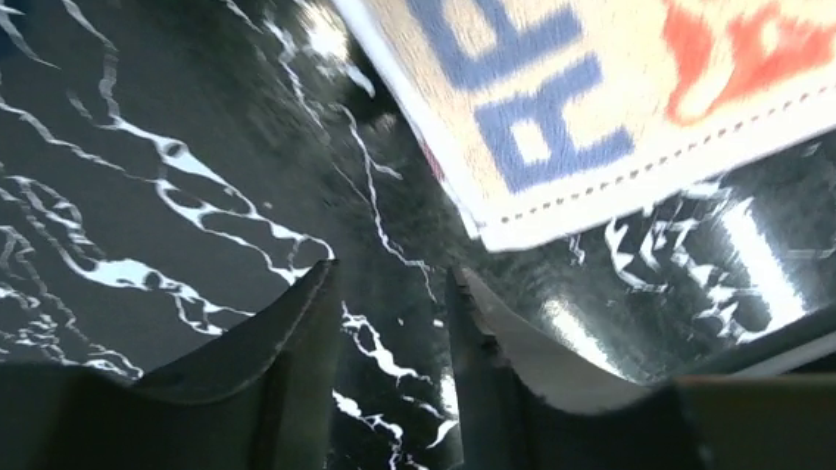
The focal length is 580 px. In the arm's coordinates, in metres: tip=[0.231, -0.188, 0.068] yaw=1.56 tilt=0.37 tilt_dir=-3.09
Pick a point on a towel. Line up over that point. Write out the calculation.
Towel: at (599, 27)
Spot straight below the gripper: (399, 177)
Error right in the picture ~ 0.056 m
Error up in the picture ~ 0.056 m
Picture right, in the arm's axes = (cos(yaw), sin(yaw)) = (cos(1.56), sin(1.56)) = (0.011, 1.000)
Picture up, in the arm's axes = (-sin(yaw), cos(yaw)) = (-1.000, 0.011)
Move = error right * picture right + error up * picture up = 0.056 * (0.011, 1.000) + 0.056 * (-1.000, 0.011) = (-0.055, 0.057) m
New position = tip + move = (0.231, -0.188) + (-0.055, 0.057) = (0.176, -0.131) m
Length of the move = sqrt((-0.055)**2 + 0.057**2) = 0.079 m
Lined up before the move (within 0.02 m)? 0.079 >= 0.02, so no
